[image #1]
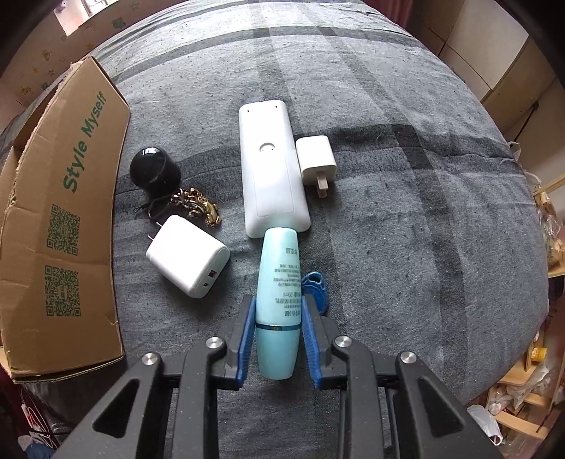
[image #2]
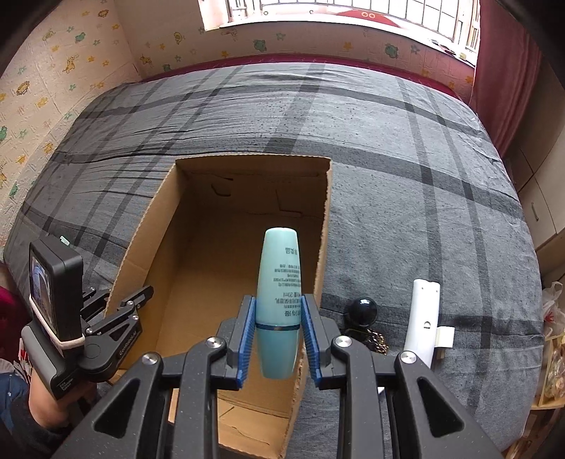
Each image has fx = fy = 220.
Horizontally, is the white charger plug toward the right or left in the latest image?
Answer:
right
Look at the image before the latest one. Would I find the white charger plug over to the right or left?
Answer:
left
